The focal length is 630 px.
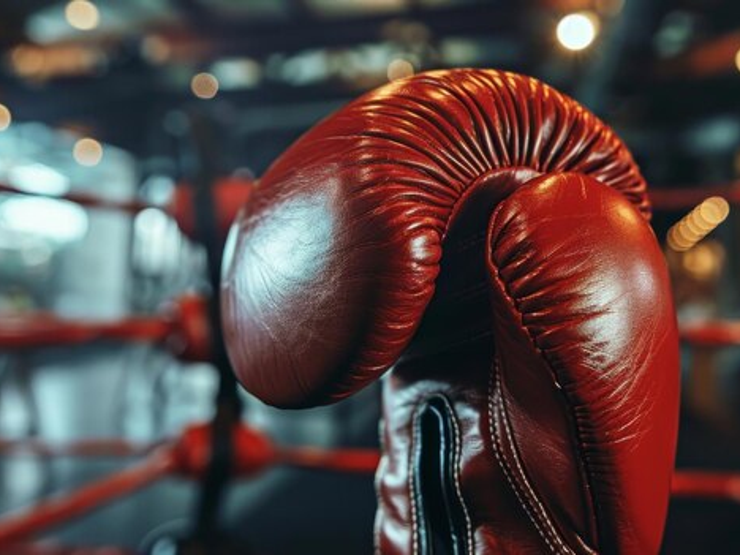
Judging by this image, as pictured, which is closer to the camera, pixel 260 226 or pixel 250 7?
pixel 260 226

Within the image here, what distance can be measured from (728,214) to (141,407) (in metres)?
5.89

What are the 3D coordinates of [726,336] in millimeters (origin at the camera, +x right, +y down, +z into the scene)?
(809, 133, 1375)

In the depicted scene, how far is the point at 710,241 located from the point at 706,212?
3336mm

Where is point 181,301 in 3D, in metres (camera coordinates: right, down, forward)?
(-0.35, 0.04, 1.19)

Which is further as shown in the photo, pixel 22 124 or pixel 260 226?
pixel 22 124

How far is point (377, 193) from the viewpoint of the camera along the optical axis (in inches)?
13.2

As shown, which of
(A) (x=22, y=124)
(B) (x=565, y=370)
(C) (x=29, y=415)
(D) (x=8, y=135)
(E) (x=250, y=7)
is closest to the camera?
(B) (x=565, y=370)

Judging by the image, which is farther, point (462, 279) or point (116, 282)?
point (116, 282)

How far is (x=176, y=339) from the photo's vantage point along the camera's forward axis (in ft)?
3.99

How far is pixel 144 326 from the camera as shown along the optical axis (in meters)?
1.43

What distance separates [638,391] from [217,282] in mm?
787

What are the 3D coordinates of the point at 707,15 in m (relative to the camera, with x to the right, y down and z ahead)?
(2.25, -1.75, 4.04)

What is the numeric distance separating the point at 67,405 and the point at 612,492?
16.6 feet

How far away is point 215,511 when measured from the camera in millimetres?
1129

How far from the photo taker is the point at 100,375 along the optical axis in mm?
6637

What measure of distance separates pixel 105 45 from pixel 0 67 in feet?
2.68

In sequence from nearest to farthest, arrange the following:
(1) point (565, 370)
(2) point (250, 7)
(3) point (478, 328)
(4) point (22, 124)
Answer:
(1) point (565, 370), (3) point (478, 328), (2) point (250, 7), (4) point (22, 124)

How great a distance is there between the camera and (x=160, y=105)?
233 inches

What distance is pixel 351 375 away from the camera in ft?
1.15

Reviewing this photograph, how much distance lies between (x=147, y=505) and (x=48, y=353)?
564 cm

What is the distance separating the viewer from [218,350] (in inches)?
42.2

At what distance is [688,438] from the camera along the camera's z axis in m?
3.66
